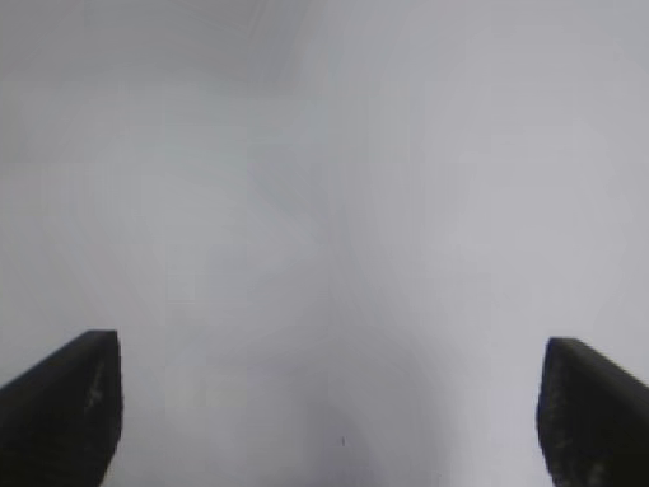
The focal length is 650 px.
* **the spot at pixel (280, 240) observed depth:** 11.3 in
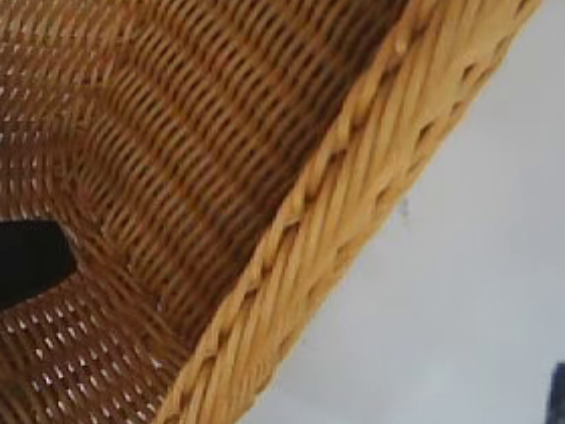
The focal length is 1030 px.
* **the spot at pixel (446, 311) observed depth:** 12.4 in
